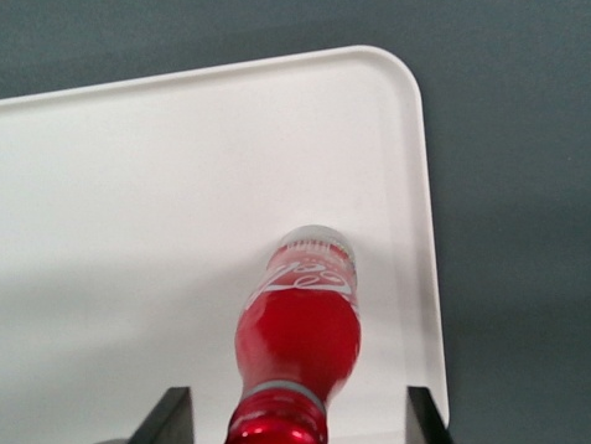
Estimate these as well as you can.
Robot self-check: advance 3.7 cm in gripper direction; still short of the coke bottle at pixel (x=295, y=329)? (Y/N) N
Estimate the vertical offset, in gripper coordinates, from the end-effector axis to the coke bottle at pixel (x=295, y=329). up: 2.1 cm
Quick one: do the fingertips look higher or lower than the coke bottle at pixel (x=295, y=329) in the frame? lower
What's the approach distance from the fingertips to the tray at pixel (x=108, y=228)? approximately 14.9 cm
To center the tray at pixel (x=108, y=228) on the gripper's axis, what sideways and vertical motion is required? left: 12.5 cm / up: 4.2 cm
